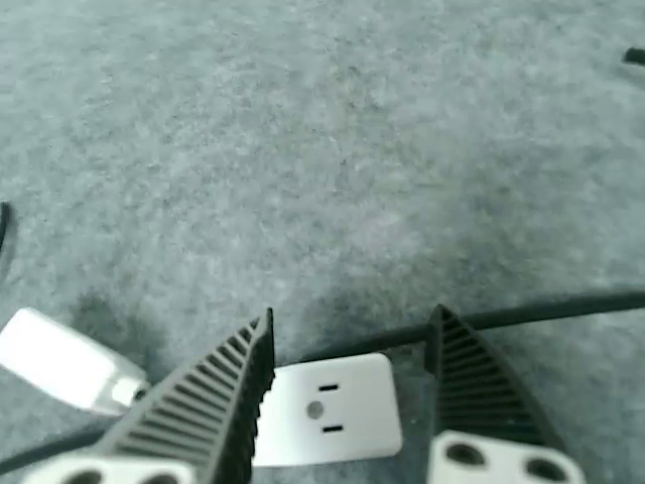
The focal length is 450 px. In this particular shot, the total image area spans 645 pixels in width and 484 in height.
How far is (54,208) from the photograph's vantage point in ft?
0.743

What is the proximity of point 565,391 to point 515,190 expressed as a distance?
0.075m

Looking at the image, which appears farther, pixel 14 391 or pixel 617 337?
pixel 14 391

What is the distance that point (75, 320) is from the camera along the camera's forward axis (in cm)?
19.7

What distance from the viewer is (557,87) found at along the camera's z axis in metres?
0.191

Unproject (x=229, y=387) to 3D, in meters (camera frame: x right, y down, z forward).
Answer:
(-0.019, 0.030, 0.095)

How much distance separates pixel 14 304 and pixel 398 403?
0.176 m

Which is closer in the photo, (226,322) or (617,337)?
(617,337)

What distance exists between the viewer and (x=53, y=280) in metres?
0.208

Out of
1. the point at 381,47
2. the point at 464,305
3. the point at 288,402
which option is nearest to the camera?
the point at 288,402

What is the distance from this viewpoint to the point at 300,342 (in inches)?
6.72

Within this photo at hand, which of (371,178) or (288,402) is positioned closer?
(288,402)

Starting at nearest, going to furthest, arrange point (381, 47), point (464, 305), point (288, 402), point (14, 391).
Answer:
point (288, 402) < point (464, 305) < point (14, 391) < point (381, 47)

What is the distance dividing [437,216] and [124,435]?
0.442 feet

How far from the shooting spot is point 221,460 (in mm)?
78

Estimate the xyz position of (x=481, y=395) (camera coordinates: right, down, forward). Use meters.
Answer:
(0.032, 0.030, 0.090)

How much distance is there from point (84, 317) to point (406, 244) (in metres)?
0.140

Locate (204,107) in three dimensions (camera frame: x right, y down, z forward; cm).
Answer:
(-5.9, -6.9, 23.2)

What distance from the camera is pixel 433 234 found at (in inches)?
6.95

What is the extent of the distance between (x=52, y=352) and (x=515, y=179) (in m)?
0.183

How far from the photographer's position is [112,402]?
161mm

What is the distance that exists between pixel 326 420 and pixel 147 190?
0.141 metres

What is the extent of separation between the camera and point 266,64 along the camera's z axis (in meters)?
0.235
